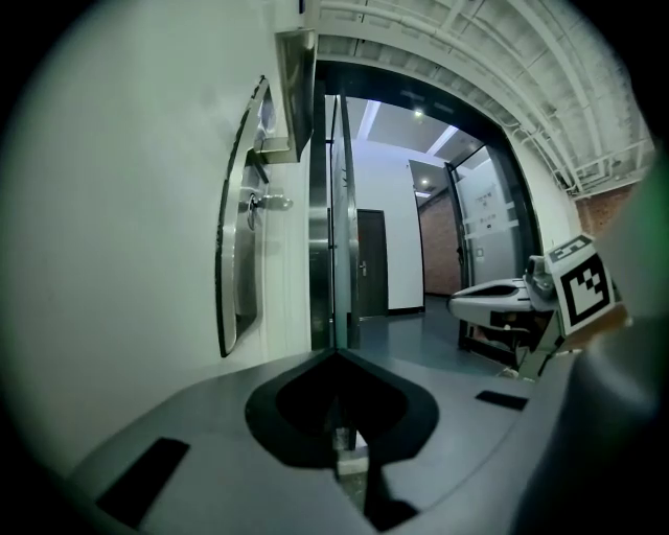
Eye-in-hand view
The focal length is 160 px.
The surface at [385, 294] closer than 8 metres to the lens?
Yes

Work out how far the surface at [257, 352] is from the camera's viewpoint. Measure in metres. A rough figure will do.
0.16 metres, roughly.

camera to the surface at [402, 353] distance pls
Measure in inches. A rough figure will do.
It's about 63 inches away.

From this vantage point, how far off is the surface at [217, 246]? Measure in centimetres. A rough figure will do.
That's 11 centimetres.

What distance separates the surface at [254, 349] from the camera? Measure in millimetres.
I'd say 154 millimetres.

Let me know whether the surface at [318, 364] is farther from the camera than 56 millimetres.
Yes

